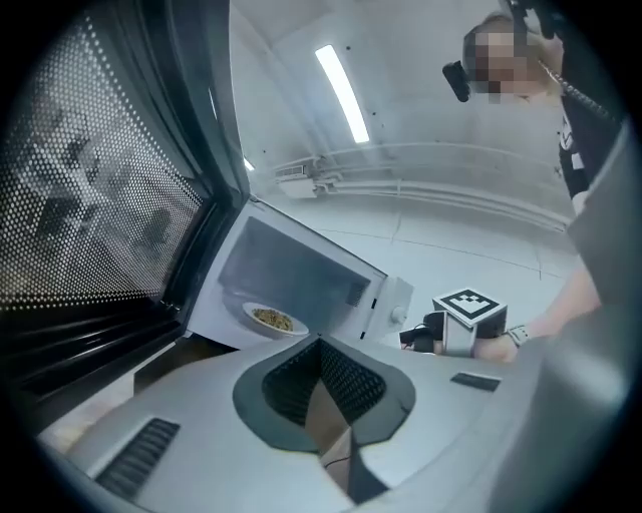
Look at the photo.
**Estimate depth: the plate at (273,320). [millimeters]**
306 millimeters

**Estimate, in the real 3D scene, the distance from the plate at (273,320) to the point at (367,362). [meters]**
0.286 meters

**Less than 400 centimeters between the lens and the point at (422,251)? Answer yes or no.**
yes

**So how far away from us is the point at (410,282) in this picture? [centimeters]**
195.3 centimeters

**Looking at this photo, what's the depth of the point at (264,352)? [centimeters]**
7.4 centimeters

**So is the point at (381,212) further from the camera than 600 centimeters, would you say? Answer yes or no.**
no

